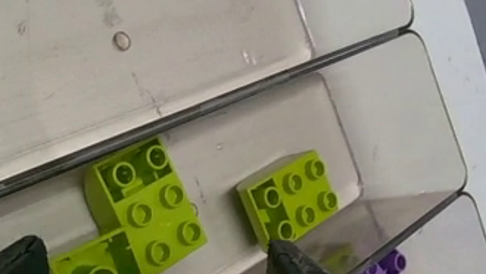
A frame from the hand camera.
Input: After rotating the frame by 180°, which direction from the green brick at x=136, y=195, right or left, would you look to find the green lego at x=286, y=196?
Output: left
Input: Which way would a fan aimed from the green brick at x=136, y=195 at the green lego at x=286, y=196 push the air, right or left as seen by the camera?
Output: right
